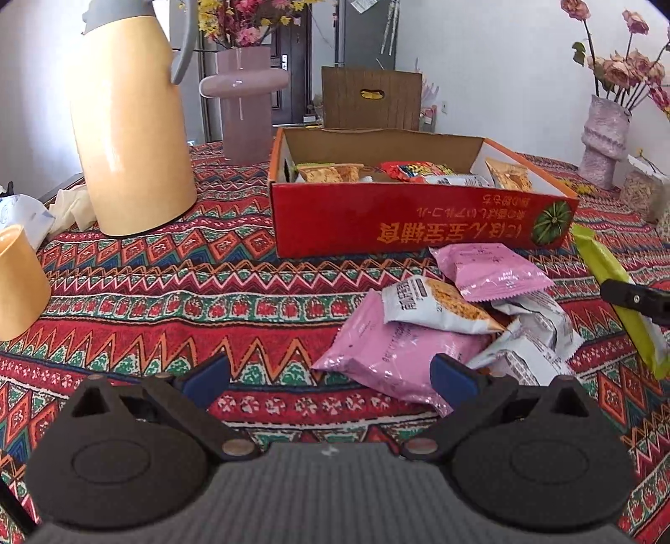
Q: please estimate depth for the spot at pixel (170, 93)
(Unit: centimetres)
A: The z-distance from the camera to the spot at pixel (170, 93) is 25.4 cm.
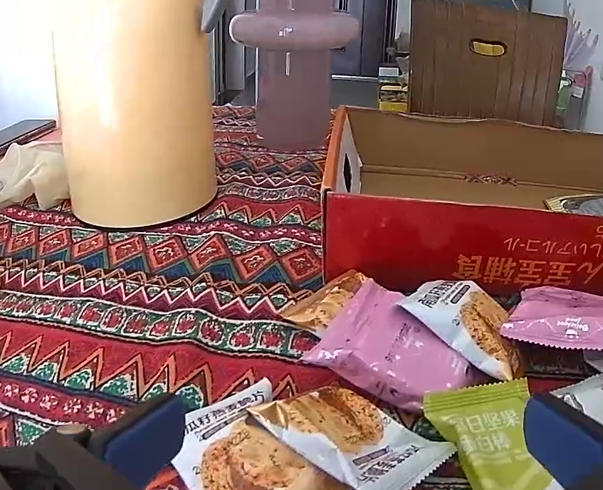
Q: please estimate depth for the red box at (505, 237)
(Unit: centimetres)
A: The z-distance from the camera to the red box at (505, 237) is 31.8 cm.
